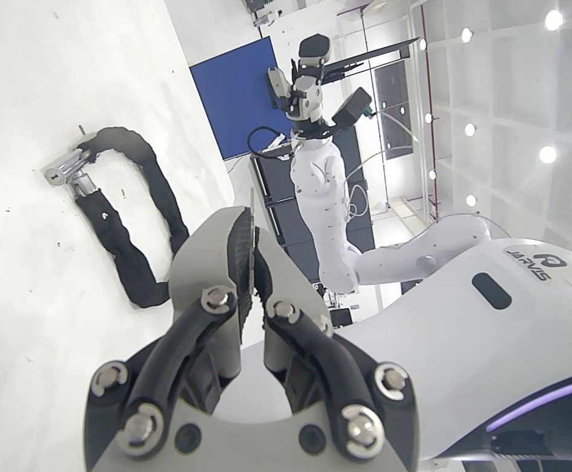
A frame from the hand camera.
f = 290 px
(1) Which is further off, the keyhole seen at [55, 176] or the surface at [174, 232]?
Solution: the surface at [174, 232]
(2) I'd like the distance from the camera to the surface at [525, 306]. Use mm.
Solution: 359 mm
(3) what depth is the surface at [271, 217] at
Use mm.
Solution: 4671 mm
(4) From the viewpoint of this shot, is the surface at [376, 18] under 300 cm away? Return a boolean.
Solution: false
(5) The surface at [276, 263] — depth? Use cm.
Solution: 11.2 cm
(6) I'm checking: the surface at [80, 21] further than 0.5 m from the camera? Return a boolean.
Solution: false
